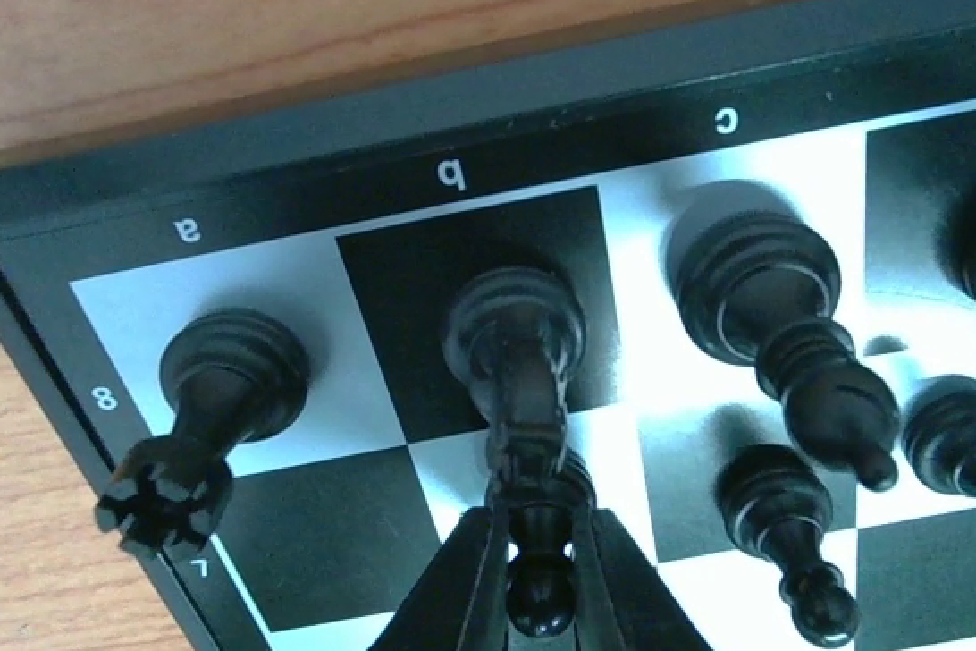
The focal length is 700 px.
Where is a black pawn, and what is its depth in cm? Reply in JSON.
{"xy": [776, 505], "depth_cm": 9.7}
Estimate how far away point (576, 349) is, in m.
0.09
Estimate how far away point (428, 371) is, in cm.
9.1
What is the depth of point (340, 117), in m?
0.08
